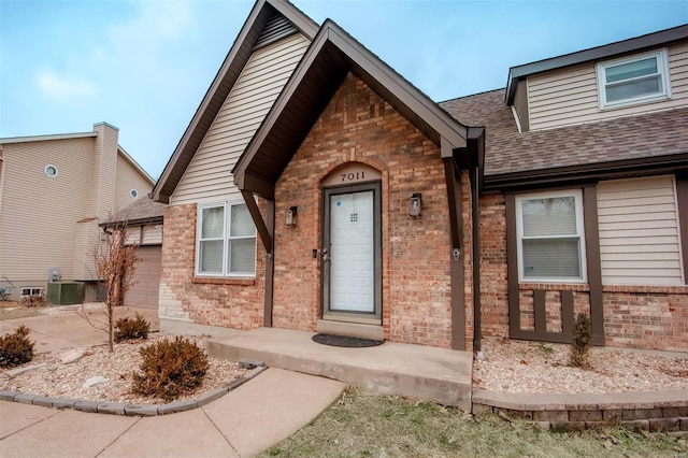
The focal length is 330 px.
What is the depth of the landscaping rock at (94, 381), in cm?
403.7
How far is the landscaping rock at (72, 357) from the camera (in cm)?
506.2
